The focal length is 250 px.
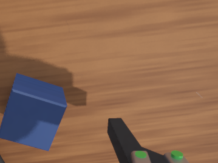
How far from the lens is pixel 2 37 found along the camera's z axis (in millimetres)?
139

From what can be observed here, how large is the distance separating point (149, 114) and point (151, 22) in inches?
2.40

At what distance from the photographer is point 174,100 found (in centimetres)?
18.2

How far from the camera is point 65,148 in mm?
174

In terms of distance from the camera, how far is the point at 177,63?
173mm

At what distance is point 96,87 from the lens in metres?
0.17

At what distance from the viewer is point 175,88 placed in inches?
7.05

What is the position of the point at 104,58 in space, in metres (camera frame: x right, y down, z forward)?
(-0.004, -0.014, 0.160)

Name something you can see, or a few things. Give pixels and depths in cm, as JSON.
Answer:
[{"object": "cube", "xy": [33, 113], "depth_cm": 12.7}]

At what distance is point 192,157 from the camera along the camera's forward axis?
0.664 feet

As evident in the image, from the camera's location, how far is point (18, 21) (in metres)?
0.14

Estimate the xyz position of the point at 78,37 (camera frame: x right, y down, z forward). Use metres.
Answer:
(-0.018, -0.026, 0.151)
